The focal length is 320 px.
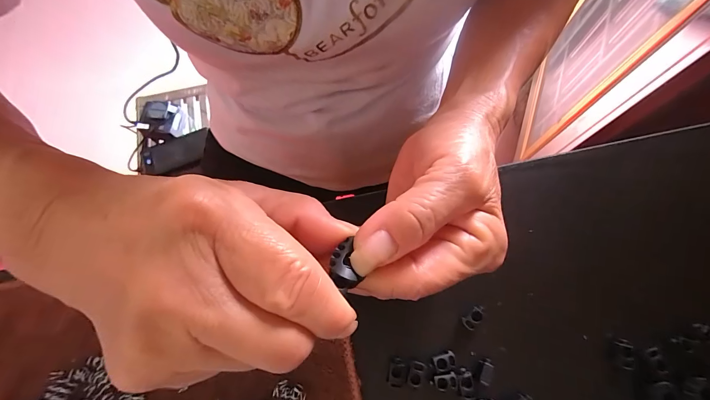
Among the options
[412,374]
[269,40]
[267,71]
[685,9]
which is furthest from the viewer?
[685,9]

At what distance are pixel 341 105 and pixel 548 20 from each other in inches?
6.79

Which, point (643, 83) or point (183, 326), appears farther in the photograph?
point (643, 83)

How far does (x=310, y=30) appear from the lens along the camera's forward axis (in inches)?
8.77

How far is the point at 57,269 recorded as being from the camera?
12.7 centimetres

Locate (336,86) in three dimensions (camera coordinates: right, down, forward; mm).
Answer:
(-17, -101, 287)

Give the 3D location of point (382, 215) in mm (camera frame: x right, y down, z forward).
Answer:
(12, 6, 137)

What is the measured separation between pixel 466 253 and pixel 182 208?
11.4 centimetres

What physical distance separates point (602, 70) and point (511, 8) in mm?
458

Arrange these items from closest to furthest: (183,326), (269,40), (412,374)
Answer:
(183,326), (412,374), (269,40)

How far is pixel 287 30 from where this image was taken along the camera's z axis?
0.726 ft

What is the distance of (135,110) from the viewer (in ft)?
2.50

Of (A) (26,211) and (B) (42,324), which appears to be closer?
(A) (26,211)

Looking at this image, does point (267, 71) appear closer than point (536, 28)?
No

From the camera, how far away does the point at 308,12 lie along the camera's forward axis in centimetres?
21.5

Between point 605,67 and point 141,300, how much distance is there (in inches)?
28.72

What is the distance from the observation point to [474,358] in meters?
0.19

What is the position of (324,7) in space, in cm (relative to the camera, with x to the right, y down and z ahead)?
(-2.0, -12.8, 21.3)

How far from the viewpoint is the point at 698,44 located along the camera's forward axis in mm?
369

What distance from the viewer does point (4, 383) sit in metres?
0.20

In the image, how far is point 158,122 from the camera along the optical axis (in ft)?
2.27

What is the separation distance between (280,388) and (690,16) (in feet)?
1.97

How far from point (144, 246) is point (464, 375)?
0.576ft
